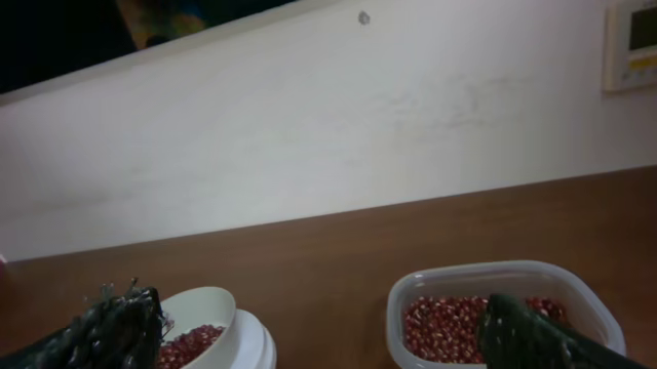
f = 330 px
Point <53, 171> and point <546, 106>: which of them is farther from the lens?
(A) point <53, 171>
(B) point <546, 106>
(A)
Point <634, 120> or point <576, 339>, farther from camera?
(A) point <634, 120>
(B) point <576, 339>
(A)
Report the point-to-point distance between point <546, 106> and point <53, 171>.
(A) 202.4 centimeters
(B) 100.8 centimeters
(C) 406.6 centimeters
(B)
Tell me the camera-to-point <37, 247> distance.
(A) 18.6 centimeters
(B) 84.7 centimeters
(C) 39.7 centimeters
(B)
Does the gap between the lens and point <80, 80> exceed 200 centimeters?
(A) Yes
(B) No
(B)
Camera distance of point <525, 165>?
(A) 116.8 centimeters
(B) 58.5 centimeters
(B)
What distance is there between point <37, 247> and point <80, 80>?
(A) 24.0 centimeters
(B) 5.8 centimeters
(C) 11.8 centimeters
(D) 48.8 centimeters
(D)
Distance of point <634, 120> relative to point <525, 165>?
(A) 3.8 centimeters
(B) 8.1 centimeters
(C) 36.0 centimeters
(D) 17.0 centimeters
(D)
